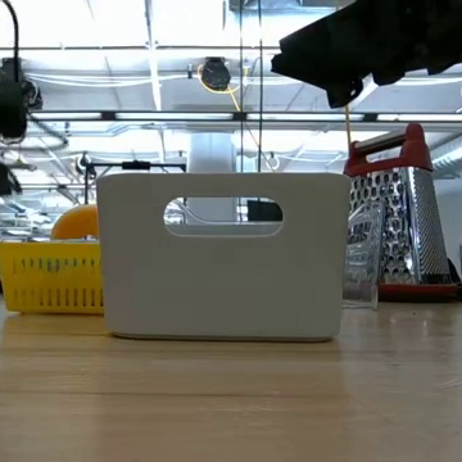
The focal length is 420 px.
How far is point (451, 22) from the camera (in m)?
0.256
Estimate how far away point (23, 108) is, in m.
0.514
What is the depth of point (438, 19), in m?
0.250
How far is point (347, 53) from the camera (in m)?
0.304
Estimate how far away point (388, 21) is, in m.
0.284
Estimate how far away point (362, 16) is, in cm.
30.4
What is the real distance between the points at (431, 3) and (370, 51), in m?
0.044
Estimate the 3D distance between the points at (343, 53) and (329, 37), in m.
0.015
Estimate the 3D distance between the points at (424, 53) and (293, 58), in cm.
9.4
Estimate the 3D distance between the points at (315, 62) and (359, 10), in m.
0.053
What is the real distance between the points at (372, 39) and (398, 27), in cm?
1.8
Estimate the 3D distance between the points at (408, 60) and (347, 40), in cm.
5.7
